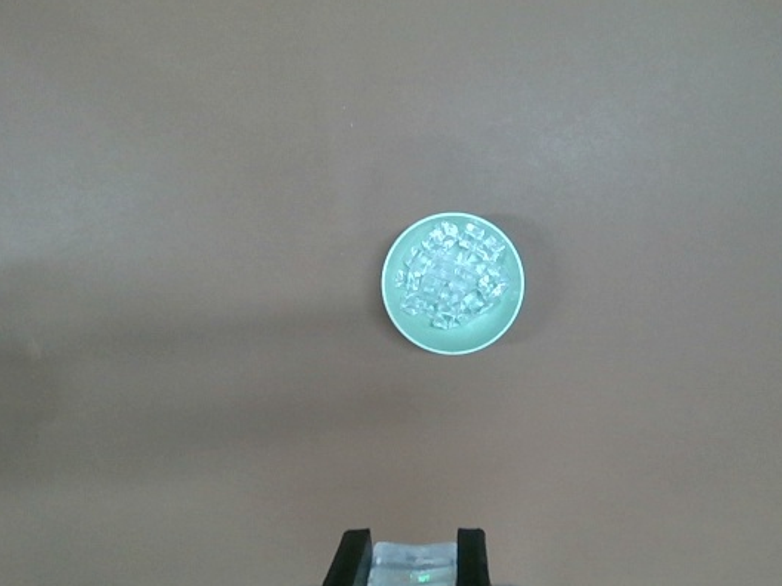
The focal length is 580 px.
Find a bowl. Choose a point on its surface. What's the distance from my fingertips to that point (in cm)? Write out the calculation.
Where the fingertips would meet: pixel (413, 560), depth ≈ 16.4 cm
Bowl: pixel (471, 338), depth ≈ 56.6 cm
Ahead = object depth − fingertip depth = 56.6 − 16.4 = 40.2 cm
Right of the fingertips ≈ 3.1 cm
Down from the fingertips ≈ -7.3 cm
Total distance = √(ahead² + right² + down²) = √(40.2² + 3.1² + (-7.3)²) = 41.0 cm
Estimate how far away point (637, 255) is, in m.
0.577
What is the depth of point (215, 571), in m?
0.675
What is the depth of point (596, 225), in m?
0.572
